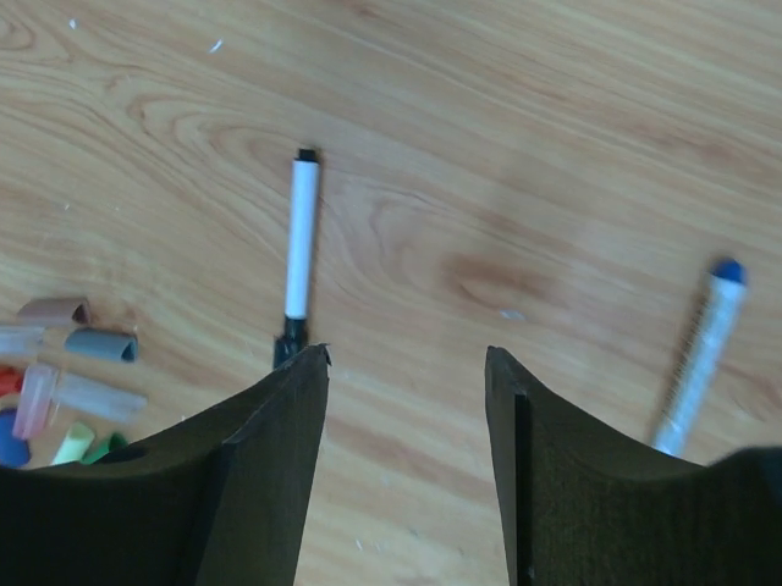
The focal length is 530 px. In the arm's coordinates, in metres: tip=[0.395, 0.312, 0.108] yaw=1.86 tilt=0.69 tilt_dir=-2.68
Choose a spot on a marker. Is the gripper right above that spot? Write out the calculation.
Marker: at (727, 281)
Going straight down, the gripper lands at: (438, 299)
Offset right in the picture ≈ 0.113 m
Offset up in the picture ≈ 0.013 m
Picture right, in the arm's axes = (cos(yaw), sin(yaw)) = (cos(1.86), sin(1.86)) = (-0.285, 0.958)
Picture up, in the arm's axes = (-sin(yaw), cos(yaw)) = (-0.958, -0.285)
Move = offset right × picture right + offset up × picture up = 0.113 × (-0.285, 0.958) + 0.013 × (-0.958, -0.285) = (-0.045, 0.105) m
New position = tip + move = (0.395, 0.312) + (-0.045, 0.105) = (0.350, 0.417) m
Distance to move = √((-0.045)² + 0.105²) = 0.114 m
Lined up (within 0.02 m)? 0.114 ≥ 0.02, so no
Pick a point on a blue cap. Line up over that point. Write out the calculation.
Blue cap: at (11, 446)
Going straight down, the gripper lands at: (438, 299)
Offset right in the picture ≈ -0.222 m
Offset up in the picture ≈ -0.084 m
Picture right, in the arm's axes = (cos(yaw), sin(yaw)) = (cos(1.86), sin(1.86)) = (-0.285, 0.958)
Picture up, in the arm's axes = (-sin(yaw), cos(yaw)) = (-0.958, -0.285)
Move = offset right × picture right + offset up × picture up = -0.222 × (-0.285, 0.958) + (-0.084) × (-0.958, -0.285) = (0.144, -0.189) m
New position = tip + move = (0.395, 0.312) + (0.144, -0.189) = (0.539, 0.123) m
Distance to move = √(0.144² + (-0.189)²) = 0.238 m
Already lined up (within 0.02 m)? 0.238 ≥ 0.02, so no
